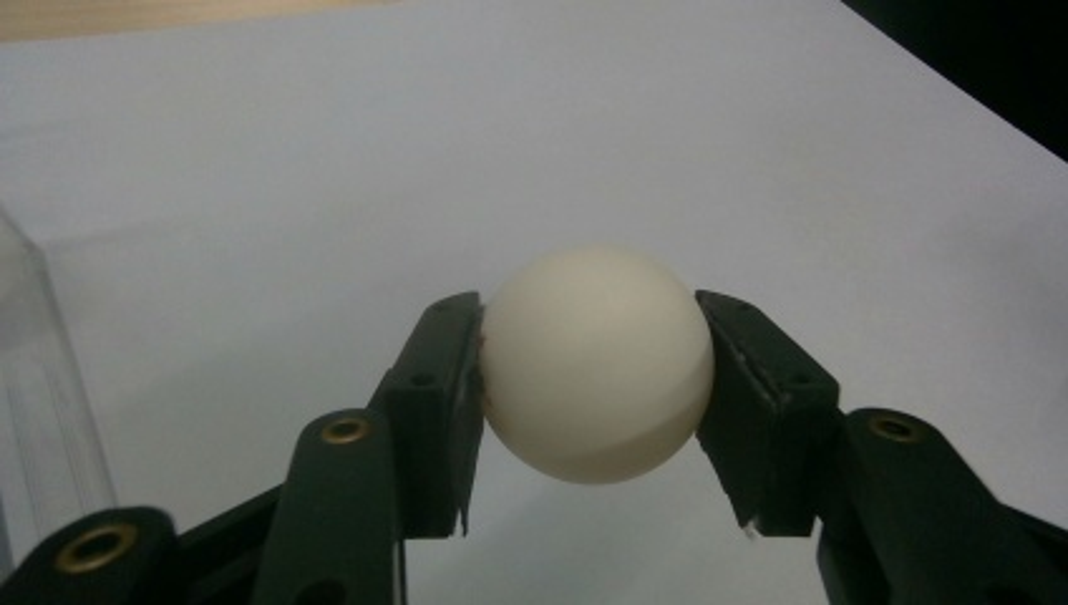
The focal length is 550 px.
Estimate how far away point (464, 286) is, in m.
0.226
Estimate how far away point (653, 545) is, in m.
0.185
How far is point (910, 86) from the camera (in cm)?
41.7
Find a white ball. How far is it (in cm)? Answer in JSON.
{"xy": [595, 359], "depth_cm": 7.3}
